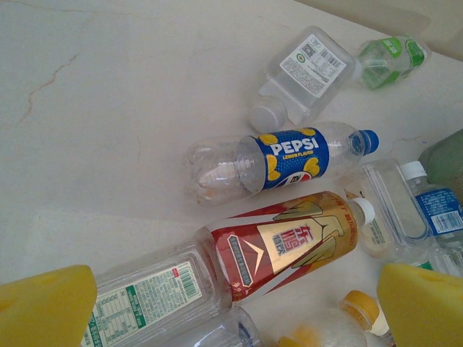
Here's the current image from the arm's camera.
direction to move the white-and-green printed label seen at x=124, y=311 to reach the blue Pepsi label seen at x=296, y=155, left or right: right
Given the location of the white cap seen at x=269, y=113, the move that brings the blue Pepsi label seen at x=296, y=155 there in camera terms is 2.2 cm to the left, 4.6 cm up and 3.0 cm forward.
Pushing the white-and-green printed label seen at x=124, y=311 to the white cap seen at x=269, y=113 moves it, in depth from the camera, farther
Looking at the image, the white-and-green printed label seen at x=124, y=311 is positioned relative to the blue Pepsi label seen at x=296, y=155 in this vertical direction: down.
